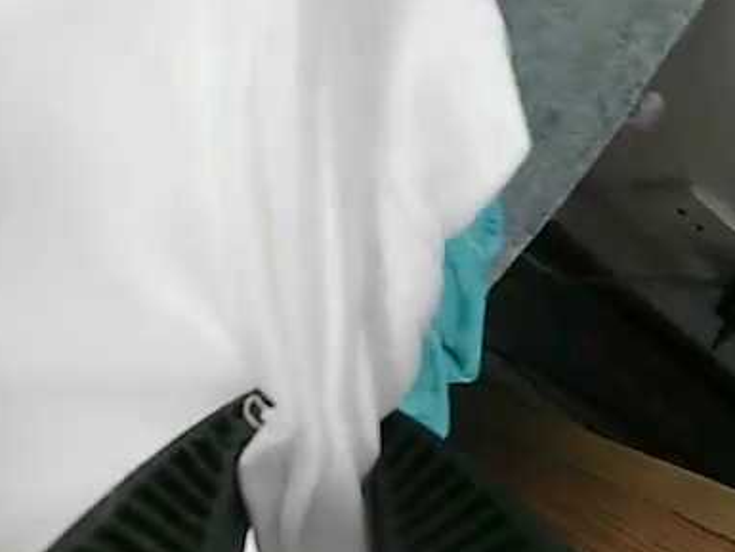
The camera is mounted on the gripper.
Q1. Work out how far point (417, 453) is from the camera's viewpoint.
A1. 11.9cm

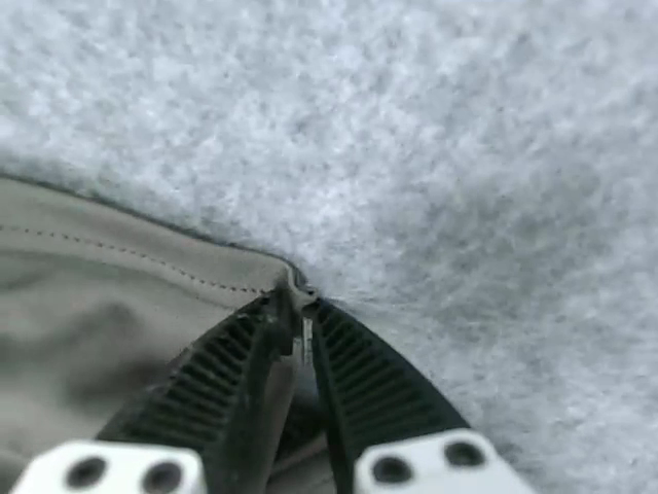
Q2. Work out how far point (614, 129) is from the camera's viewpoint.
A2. 8.9cm

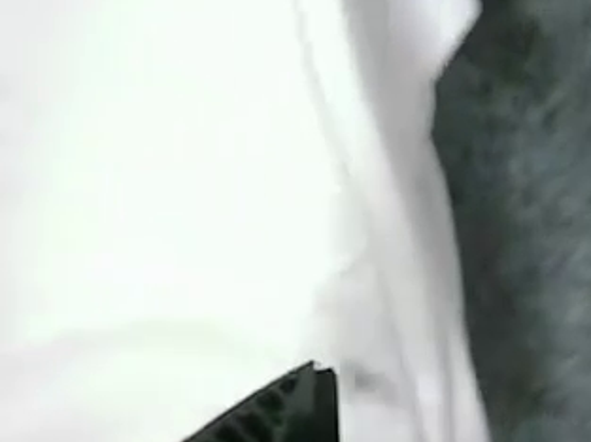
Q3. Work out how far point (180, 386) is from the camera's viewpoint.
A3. 16.2cm

